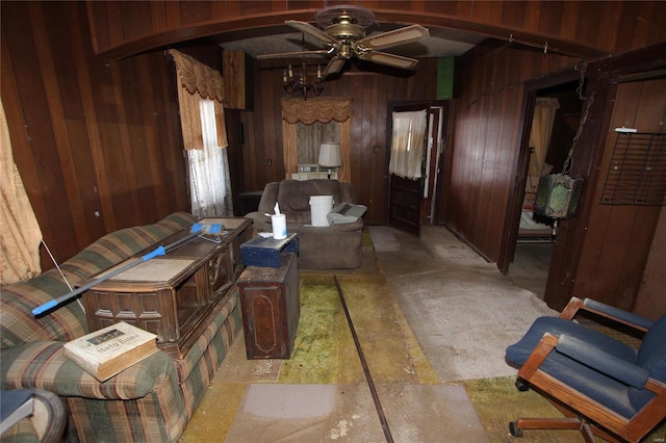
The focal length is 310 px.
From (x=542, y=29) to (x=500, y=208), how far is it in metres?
2.22

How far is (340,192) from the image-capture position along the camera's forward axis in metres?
4.60

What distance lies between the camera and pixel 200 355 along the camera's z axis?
76.2 inches

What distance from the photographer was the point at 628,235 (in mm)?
2719

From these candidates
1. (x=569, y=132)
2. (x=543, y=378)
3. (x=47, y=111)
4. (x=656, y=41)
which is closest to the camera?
(x=543, y=378)

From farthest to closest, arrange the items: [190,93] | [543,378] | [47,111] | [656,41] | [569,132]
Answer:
1. [569,132]
2. [190,93]
3. [656,41]
4. [47,111]
5. [543,378]

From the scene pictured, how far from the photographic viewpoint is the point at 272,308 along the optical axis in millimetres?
2199

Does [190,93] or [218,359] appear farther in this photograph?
[190,93]

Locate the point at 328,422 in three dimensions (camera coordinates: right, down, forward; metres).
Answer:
(-0.03, 1.17, 1.83)

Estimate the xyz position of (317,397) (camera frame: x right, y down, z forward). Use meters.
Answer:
(-0.10, 1.12, 2.00)

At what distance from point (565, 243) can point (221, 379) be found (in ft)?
10.2

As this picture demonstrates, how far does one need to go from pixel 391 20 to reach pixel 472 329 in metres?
2.52

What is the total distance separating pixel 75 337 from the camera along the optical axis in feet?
5.74

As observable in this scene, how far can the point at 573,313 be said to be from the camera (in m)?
1.99

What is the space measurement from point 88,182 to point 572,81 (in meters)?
4.06

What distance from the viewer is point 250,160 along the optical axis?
5.87 m

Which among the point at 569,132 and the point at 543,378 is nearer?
the point at 543,378

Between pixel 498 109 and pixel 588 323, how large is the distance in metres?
2.63

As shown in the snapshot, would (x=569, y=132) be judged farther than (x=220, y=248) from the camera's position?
Yes

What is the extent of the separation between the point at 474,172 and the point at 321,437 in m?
4.19

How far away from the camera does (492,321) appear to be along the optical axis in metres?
2.85

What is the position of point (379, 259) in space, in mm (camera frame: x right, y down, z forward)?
(632, 518, 4297)

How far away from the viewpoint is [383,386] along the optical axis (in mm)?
2096
